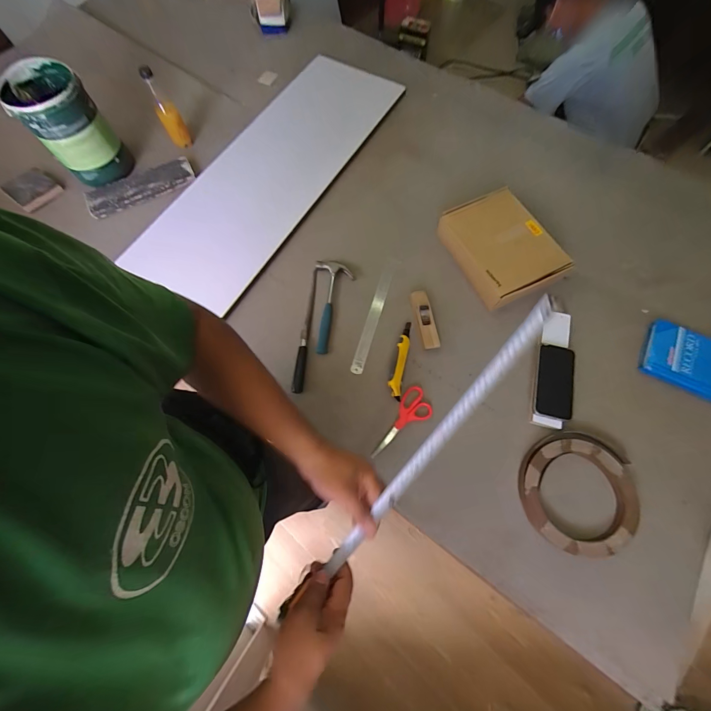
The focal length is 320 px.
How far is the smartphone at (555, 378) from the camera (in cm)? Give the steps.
Opposite edges: (558, 346), (552, 418)
True size parallel to the image plane: about 15.9 cm
Size in pixels = sqrt((558 - 552)^2 + (418 - 346)^2) = 72 px
Distance = focal length * true size / size in pixels = 320 * 15.9 / 72 = 70.7 cm
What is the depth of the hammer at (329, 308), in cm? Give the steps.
Opposite edges: (326, 261), (326, 353)
True size parallel to the image plane: about 23.1 cm
Size in pixels = 353 - 261 = 92 px
Distance = focal length * true size / size in pixels = 320 * 23.1 / 92 = 80.3 cm
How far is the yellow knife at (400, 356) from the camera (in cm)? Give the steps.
Opposite edges: (406, 322), (393, 397)
True size parallel to the image plane: about 17.7 cm
Size in pixels = sqrt((406 - 393)^2 + (397 - 322)^2) = 76 px
Distance = focal length * true size / size in pixels = 320 * 17.7 / 76 = 74.5 cm
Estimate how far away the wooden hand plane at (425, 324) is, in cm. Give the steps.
Opposite edges: (417, 290), (433, 349)
True size parallel to the image plane: about 14.7 cm
Size in pixels = sqrt((433 - 417)^2 + (349 - 290)^2) = 61 px
Distance = focal length * true size / size in pixels = 320 * 14.7 / 61 = 77.1 cm
